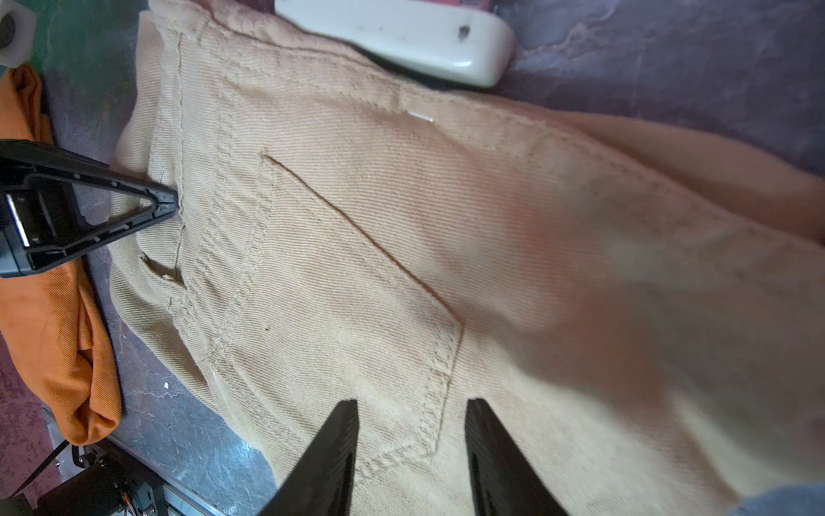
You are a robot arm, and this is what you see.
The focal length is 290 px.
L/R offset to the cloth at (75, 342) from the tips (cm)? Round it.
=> 37 cm left to line up with the cloth at (75, 342).
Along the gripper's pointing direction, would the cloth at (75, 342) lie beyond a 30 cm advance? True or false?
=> False
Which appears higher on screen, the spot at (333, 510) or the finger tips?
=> In the picture, the finger tips appear higher than the spot at (333, 510).
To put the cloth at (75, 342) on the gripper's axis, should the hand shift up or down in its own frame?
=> To aim directly at the cloth at (75, 342), the end effector must shift, in its own frame, down.
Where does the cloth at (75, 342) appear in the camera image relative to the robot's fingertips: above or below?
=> The cloth at (75, 342) appears above the robot's fingertips in the camera image.
